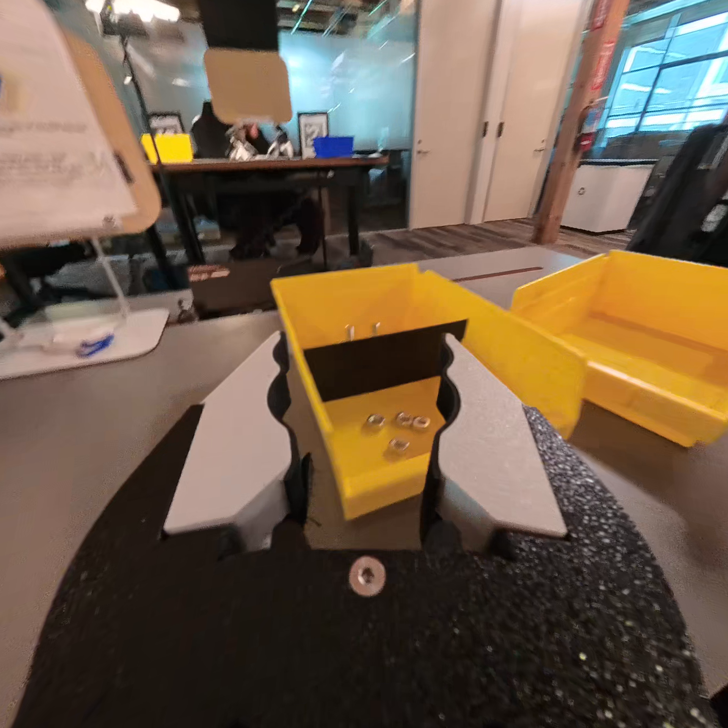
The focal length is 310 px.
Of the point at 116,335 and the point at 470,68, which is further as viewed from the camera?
the point at 470,68

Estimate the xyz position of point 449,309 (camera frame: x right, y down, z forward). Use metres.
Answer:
(0.107, -0.068, 0.380)

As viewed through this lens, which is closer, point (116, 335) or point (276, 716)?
point (276, 716)

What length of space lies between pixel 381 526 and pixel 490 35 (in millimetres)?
5132

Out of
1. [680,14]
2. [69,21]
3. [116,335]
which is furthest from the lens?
[680,14]

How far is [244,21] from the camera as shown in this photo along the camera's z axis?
3.791 feet

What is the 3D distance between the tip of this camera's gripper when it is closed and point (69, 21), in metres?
4.27

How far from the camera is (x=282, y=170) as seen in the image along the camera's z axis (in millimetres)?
1550

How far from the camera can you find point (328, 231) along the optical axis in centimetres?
400.4

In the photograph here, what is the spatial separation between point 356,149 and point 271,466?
14.092 feet

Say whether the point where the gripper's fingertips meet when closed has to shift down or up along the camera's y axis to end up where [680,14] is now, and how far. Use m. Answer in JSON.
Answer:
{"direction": "up", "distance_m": 3.958}

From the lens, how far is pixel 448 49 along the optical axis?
334.3 cm

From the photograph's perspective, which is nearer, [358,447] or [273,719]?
[273,719]

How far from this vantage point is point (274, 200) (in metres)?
1.61

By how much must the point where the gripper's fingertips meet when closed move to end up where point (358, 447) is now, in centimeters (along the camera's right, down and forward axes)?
(-0.6, 9.6, 14.5)

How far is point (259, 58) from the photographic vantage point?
1258mm

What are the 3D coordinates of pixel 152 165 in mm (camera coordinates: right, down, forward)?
(-914, -860, 1321)

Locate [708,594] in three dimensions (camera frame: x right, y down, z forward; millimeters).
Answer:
(221, 149, 197)

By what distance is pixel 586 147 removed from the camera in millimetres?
2938

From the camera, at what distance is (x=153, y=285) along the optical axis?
205.3cm

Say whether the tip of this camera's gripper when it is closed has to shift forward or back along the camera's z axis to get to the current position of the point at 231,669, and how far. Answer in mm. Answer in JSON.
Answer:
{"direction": "back", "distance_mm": 112}

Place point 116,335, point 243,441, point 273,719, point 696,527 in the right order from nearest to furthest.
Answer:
point 273,719
point 243,441
point 696,527
point 116,335

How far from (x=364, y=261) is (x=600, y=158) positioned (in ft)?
17.50

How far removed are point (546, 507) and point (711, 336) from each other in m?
0.59

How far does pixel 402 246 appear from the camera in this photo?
353.8 centimetres

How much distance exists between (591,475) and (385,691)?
61 mm

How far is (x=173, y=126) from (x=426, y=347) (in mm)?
2644
